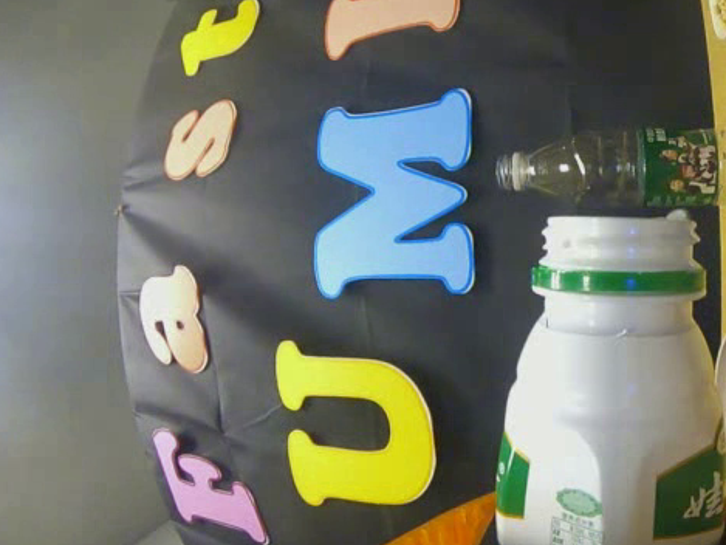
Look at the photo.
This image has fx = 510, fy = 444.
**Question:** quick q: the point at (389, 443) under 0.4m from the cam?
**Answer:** no

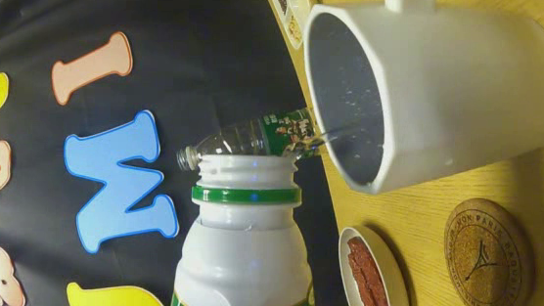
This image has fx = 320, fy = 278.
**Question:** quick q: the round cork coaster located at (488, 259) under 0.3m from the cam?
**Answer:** yes

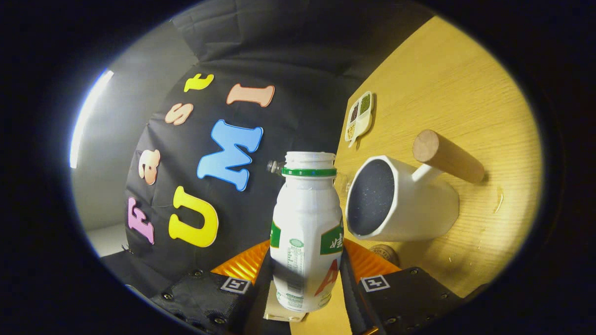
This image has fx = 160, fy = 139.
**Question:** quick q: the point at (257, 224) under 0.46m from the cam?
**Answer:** no

